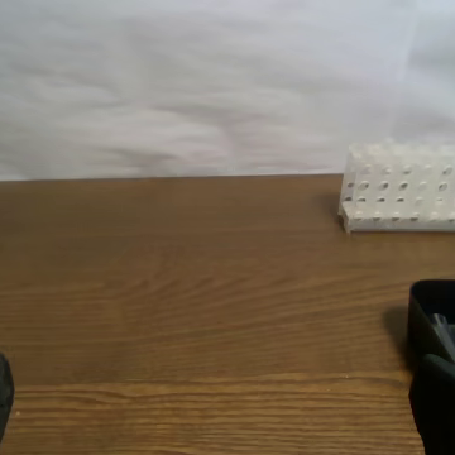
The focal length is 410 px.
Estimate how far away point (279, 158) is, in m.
0.630
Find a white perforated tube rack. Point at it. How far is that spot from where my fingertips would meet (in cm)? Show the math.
Where the fingertips would meet: pixel (210, 379), depth ≈ 9.7 cm
White perforated tube rack: pixel (426, 188), depth ≈ 46.0 cm
Ahead = object depth - fingertip depth = 46.0 - 9.7 = 36.3 cm
Right of the fingertips ≈ 24.4 cm
Down from the fingertips ≈ -8.1 cm
Distance = sqrt(ahead^2 + right^2 + down^2) = sqrt(36.3^2 + 24.4^2 + (-8.1)^2) = 44.5 cm
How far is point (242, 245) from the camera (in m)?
0.466
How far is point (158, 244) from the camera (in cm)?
47.2
